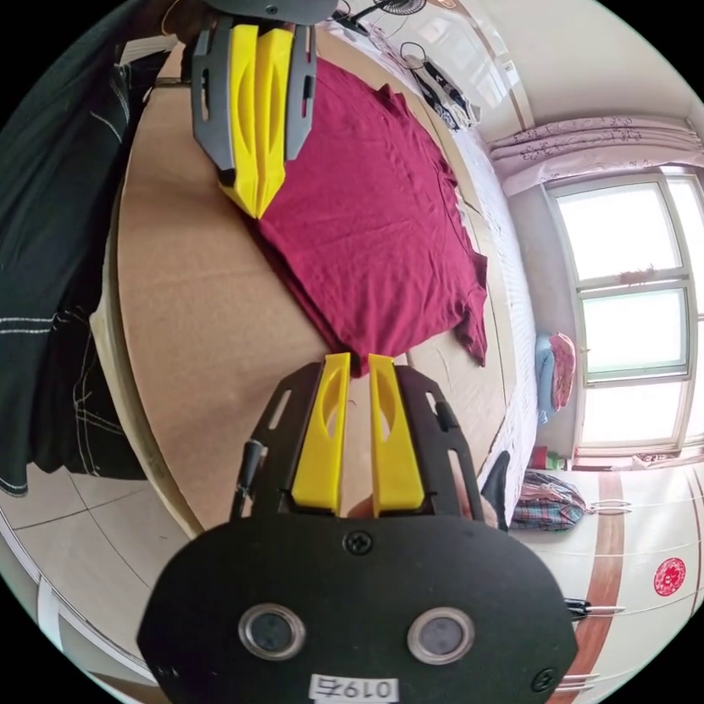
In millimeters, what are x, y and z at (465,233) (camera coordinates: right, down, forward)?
(344, -365, 629)

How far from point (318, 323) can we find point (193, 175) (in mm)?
206

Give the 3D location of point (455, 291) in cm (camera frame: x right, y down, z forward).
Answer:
(23.2, -13.6, 49.7)

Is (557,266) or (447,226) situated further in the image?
(557,266)

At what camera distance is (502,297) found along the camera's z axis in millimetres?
903

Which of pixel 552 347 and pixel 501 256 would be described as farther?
pixel 552 347

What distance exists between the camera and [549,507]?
146.3 cm

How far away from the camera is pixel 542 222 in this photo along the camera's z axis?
190.2 cm

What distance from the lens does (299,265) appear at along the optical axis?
0.773 feet

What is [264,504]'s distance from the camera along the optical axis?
0.056 meters

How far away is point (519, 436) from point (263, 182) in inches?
63.80

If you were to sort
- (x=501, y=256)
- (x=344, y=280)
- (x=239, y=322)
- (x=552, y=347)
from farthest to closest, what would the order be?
(x=552, y=347) → (x=501, y=256) → (x=344, y=280) → (x=239, y=322)

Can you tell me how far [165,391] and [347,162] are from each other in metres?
0.377

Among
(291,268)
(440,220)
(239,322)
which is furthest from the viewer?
(440,220)

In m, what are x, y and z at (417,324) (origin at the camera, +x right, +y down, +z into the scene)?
(0.102, -0.043, 0.363)

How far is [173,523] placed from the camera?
0.436 feet

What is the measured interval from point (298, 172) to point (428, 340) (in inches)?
12.71

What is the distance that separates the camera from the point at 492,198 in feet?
4.510

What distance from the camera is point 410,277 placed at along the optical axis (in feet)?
1.208

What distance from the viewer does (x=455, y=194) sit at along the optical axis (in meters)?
0.634

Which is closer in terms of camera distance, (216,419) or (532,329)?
(216,419)

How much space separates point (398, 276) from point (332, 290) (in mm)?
133
